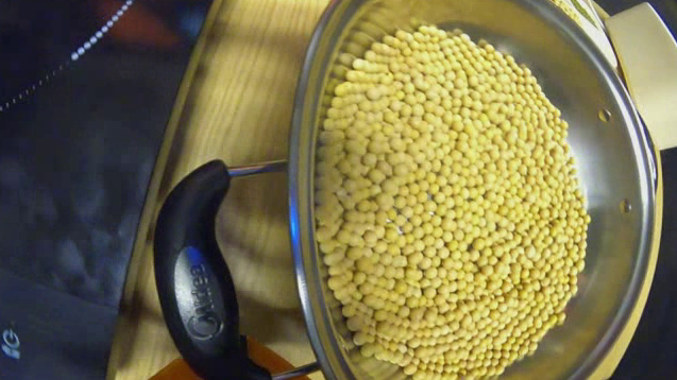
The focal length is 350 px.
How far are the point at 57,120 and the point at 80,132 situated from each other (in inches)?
0.46

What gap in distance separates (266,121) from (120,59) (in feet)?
0.232

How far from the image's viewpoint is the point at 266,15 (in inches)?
5.94

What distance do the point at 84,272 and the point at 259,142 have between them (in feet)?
0.316

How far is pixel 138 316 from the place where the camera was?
4.74 inches

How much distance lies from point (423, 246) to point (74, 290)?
0.155 meters

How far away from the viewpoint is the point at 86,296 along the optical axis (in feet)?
0.302

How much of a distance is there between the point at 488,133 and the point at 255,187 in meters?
0.136

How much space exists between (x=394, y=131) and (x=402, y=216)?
1.80 inches

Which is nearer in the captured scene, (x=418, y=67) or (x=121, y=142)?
(x=121, y=142)

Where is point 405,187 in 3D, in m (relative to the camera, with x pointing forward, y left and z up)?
(0.163, -0.033, 0.002)

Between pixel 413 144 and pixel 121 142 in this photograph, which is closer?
pixel 121 142

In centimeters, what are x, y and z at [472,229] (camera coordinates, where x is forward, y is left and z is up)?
(17.4, -7.4, -2.2)

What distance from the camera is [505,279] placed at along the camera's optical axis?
0.581 ft

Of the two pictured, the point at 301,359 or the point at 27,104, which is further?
the point at 301,359

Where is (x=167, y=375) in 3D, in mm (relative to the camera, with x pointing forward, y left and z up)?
(92, 54, -75)

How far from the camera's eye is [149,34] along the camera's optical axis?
0.108 m

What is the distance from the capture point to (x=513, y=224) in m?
0.182

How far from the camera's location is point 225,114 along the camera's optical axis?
0.142m

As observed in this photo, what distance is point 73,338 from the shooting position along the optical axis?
0.289 feet

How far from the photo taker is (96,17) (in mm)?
98
